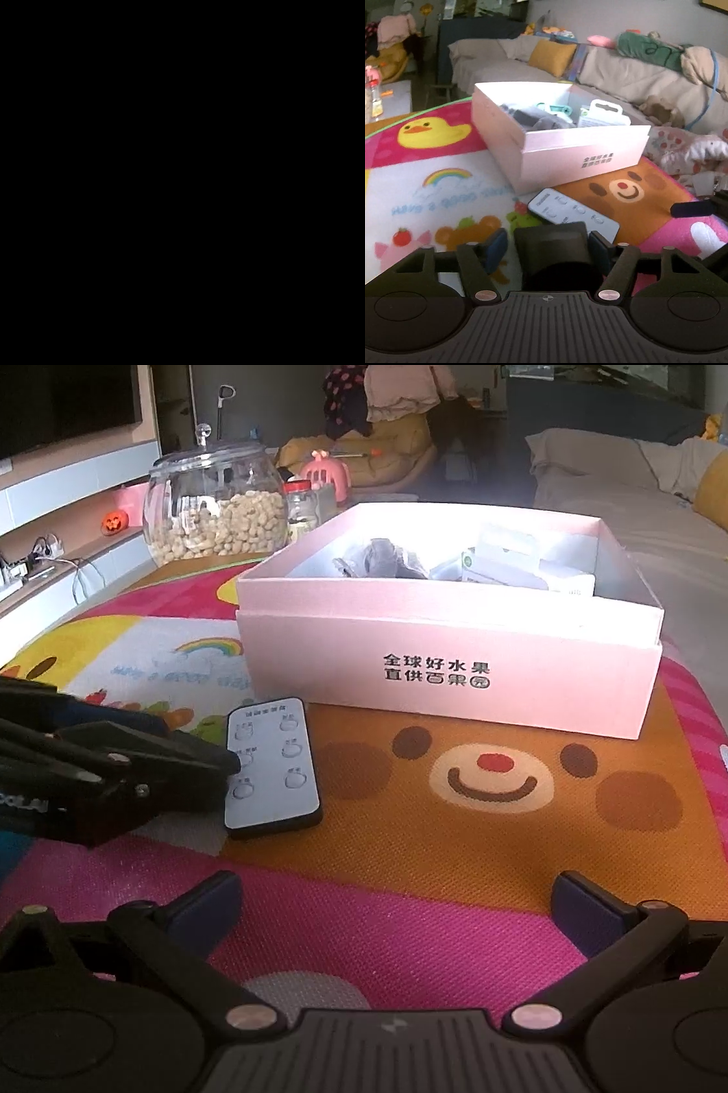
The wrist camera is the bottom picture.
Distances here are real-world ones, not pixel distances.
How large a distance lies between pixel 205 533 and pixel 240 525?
63mm

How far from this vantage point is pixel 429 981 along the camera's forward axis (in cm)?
12.7

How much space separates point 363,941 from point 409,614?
13.5 centimetres

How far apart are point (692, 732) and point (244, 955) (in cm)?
23.0

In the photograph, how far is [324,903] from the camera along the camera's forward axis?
154 mm

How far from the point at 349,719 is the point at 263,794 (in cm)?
6.7

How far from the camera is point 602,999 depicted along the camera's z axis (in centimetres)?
5.2

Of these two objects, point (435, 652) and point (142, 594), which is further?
point (142, 594)

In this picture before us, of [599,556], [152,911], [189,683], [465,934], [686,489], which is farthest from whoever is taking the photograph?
[686,489]

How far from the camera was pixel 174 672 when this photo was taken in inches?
11.71

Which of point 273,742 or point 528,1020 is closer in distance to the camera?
point 528,1020

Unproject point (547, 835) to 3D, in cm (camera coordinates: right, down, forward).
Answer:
(6.8, 3.9, 16.8)

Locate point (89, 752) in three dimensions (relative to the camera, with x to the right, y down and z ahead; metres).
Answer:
(-0.088, 0.006, 0.137)

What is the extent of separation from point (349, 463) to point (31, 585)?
159.7cm

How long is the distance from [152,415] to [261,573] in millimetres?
2973

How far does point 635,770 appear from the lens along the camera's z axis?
189mm

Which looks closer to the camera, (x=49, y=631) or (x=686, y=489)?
(x=49, y=631)

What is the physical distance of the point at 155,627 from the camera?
361 mm

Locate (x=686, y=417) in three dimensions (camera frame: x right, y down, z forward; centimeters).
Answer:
(146.4, -151.4, 153.8)

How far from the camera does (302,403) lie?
12.311 ft

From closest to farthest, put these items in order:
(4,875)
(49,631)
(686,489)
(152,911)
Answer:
1. (152,911)
2. (4,875)
3. (49,631)
4. (686,489)

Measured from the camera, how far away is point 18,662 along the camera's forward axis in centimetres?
34.7

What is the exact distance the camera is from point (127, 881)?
0.17 metres
